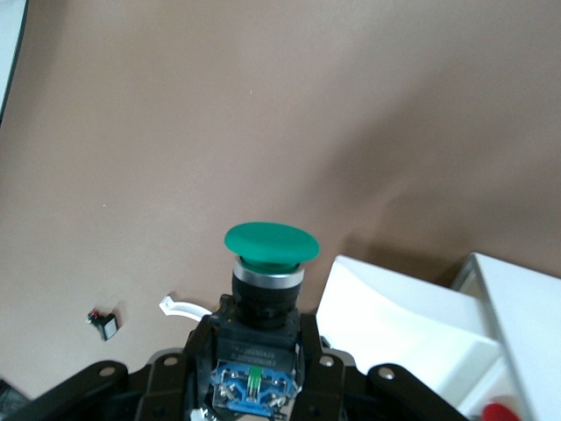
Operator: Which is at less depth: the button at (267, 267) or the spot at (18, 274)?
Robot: The button at (267, 267)
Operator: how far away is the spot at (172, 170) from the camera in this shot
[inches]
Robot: ~19.0 inches
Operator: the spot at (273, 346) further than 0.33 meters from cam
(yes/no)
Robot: No
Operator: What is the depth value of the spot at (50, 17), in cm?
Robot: ~41.7 centimeters
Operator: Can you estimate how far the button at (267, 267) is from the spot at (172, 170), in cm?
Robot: ~38.6 centimeters
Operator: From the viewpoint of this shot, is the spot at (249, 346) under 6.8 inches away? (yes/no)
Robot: Yes
